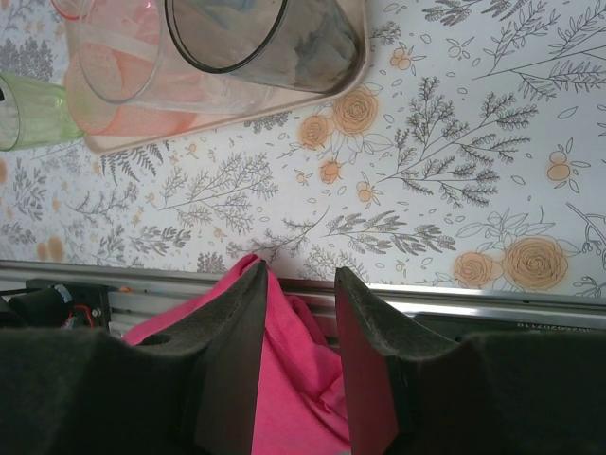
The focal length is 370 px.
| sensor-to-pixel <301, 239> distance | 35.3 cm |
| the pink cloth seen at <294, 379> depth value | 31.7 cm |
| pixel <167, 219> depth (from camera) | 43.5 cm |
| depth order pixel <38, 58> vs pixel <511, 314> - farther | pixel <38, 58> |
